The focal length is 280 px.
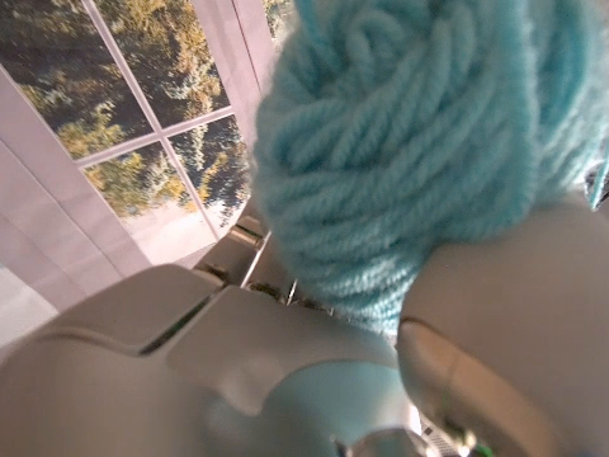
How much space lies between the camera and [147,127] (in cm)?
47.5

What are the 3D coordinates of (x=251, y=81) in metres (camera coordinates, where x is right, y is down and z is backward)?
(-0.084, -0.229, -0.504)

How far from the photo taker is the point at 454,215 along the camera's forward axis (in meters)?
0.057

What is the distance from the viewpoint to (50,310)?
0.530 metres

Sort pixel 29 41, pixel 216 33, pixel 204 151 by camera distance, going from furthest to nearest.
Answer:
pixel 204 151 > pixel 216 33 > pixel 29 41

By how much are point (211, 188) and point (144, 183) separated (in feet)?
0.329

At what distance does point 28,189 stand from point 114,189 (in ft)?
0.305

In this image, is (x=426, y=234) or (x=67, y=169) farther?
(x=67, y=169)

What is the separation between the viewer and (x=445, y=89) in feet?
0.181

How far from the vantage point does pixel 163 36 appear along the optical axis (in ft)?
1.433

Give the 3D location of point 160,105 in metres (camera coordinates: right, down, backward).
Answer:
(-0.212, -0.170, -0.470)

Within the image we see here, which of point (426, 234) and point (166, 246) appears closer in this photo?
point (426, 234)

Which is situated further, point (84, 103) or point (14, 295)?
point (14, 295)

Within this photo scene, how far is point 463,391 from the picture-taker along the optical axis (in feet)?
0.139

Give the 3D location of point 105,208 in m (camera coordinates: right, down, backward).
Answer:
(-0.308, -0.028, -0.500)

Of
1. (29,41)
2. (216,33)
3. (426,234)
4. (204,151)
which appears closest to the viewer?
(426,234)

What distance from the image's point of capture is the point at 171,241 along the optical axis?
561 mm

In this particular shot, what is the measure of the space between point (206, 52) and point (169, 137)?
0.439 feet

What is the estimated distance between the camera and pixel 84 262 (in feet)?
1.705

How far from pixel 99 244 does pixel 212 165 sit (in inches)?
8.43

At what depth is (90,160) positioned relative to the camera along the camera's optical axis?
46.5 centimetres

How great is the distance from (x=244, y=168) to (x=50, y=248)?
31.0cm

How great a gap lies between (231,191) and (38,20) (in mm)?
293
